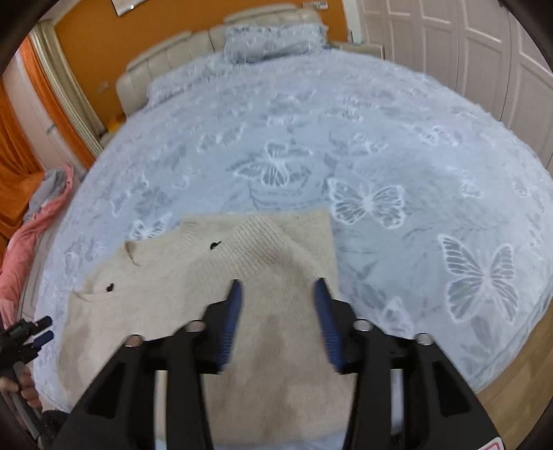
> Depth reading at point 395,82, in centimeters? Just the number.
52.3
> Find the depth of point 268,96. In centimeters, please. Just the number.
59.5
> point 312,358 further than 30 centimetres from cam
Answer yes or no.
no
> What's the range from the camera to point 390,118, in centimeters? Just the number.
38.3
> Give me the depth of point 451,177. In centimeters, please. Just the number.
25.6
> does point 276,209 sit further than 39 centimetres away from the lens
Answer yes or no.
no
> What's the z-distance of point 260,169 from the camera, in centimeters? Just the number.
36.1
